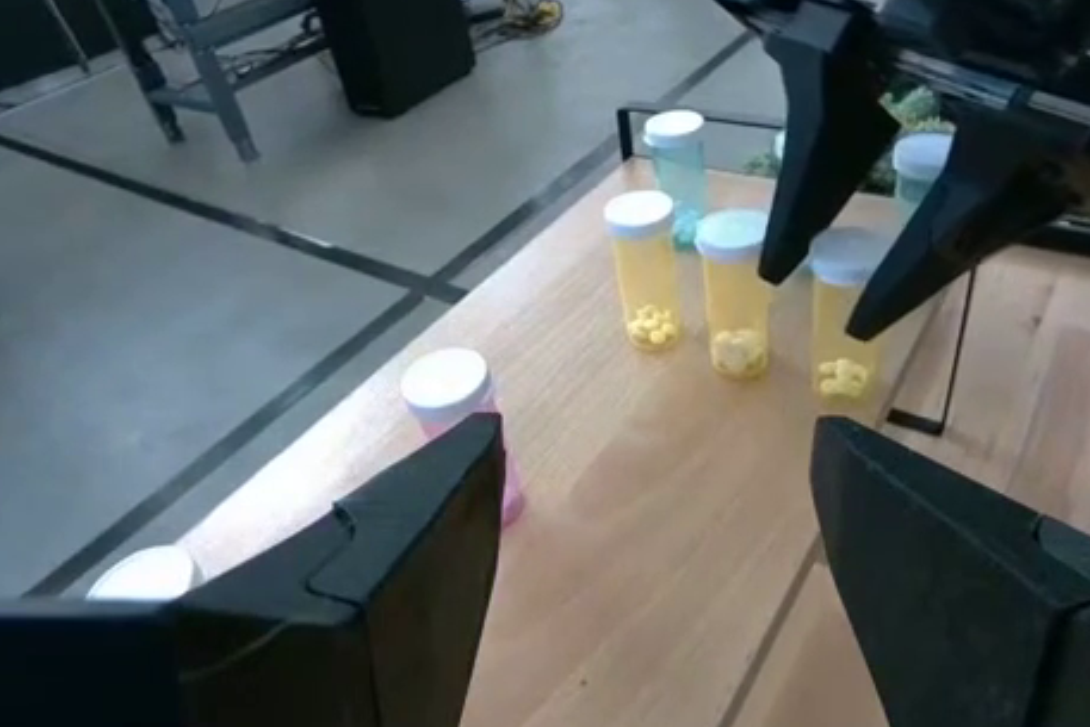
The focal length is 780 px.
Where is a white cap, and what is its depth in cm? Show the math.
Location: (638, 213)
Opposite edges: (604, 214), (673, 214)
Span in pixels = 673 − 604 = 69 px
Actual span ≈ 2.6 cm
Depth = focal length × actual span / span in pixels = 780 × 2.6 / 69 = 29.4 cm
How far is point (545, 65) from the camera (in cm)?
350.4
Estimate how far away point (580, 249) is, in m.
0.390
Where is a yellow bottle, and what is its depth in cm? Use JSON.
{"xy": [728, 237], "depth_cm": 27.0}
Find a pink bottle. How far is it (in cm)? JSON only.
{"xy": [447, 380], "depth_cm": 22.8}
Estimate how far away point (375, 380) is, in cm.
33.1
